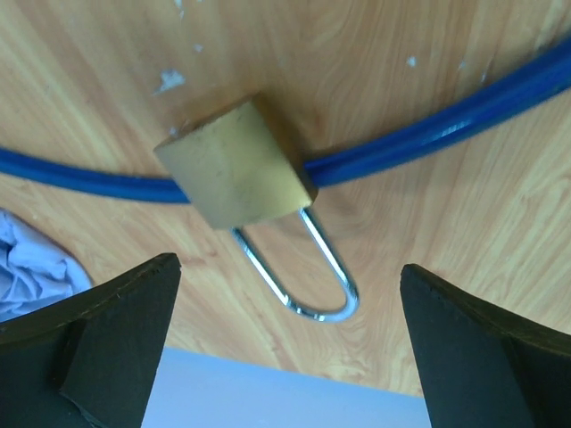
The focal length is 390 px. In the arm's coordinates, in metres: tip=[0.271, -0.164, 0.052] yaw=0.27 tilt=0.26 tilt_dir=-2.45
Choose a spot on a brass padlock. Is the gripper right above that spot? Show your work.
Brass padlock: at (245, 186)
Where the gripper would land: (314, 179)
Offset right in the image ≈ -0.022 m
Offset up in the image ≈ 0.019 m
Image right, in the arm's axes = (cos(yaw), sin(yaw)) = (cos(0.27), sin(0.27)) = (0.964, 0.267)
Image up, in the arm's axes = (-sin(yaw), cos(yaw)) = (-0.267, 0.964)
Move = offset right * image right + offset up * image up = -0.022 * (0.964, 0.267) + 0.019 * (-0.267, 0.964) = (-0.026, 0.012) m
Target = tip + move = (0.271, -0.164) + (-0.026, 0.012) = (0.245, -0.152) m
Distance to move = sqrt((-0.026)^2 + 0.012^2) = 0.029 m
Lined up (within 0.02 m)? 0.029 >= 0.02, so no
